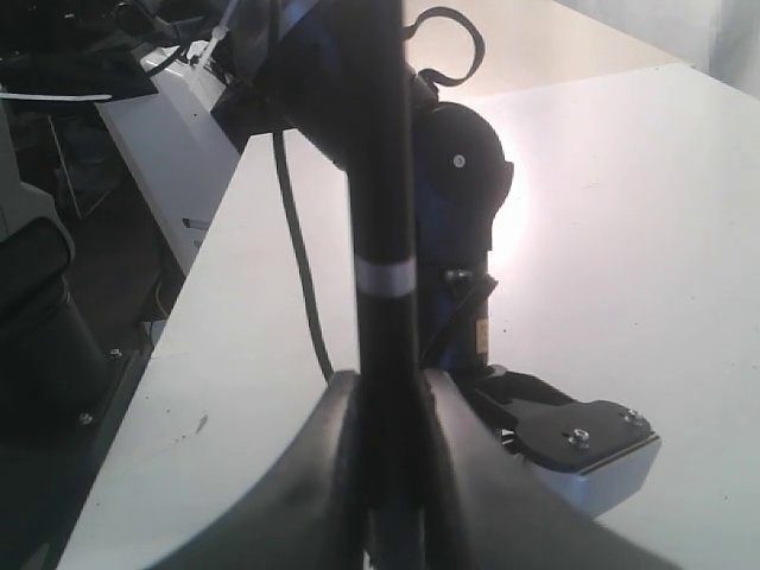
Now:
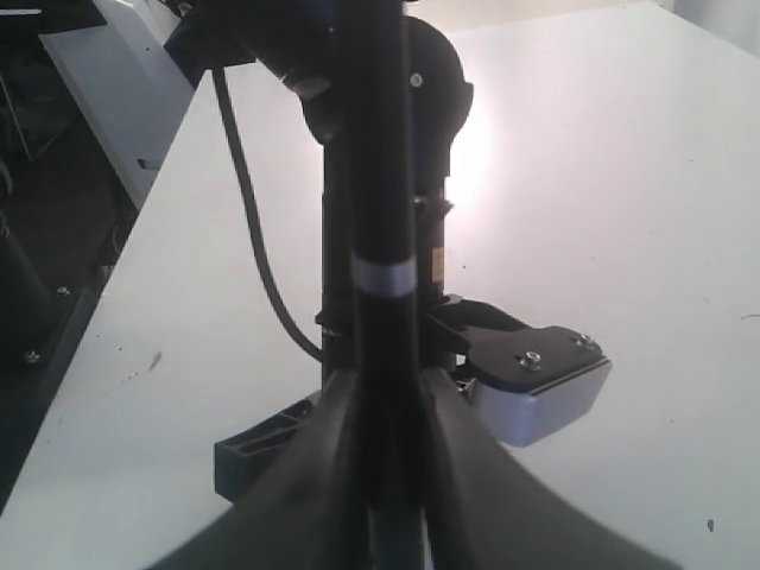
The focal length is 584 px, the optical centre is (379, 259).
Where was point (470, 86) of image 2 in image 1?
[510, 164]
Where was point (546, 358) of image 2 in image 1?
[595, 435]
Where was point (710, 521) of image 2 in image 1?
out of view
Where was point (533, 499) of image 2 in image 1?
on the gripper
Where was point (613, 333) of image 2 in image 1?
[661, 403]
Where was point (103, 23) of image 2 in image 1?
[155, 91]
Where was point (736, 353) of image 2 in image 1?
out of view
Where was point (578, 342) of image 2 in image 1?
[626, 417]
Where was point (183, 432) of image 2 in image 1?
[228, 498]
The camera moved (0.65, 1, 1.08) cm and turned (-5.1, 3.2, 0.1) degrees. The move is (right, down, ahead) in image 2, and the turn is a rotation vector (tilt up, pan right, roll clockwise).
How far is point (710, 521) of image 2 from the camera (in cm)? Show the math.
In image 1: out of view, so can't triangulate
Depth ≈ 29.9 cm
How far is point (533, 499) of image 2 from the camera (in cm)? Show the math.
In image 1: it moves with the camera, so can't triangulate
Depth ≈ 7.2 cm
